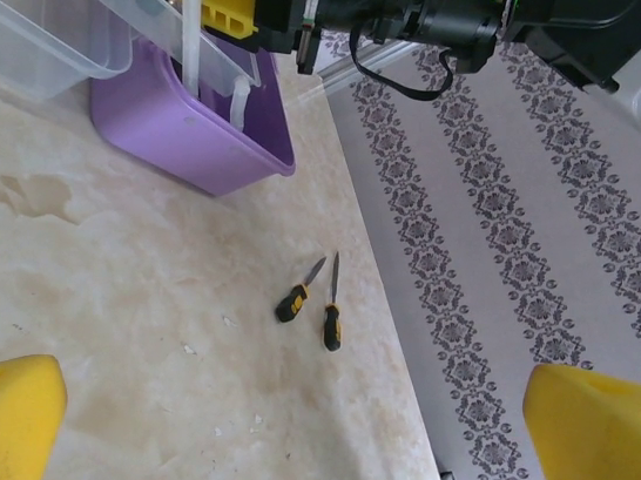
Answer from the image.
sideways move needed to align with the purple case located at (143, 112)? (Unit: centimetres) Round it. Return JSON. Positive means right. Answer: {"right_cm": -9}
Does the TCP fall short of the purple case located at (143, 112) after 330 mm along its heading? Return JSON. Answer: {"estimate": false}
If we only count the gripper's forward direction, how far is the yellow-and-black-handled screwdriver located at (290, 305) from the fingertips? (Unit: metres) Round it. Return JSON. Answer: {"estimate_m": 0.26}
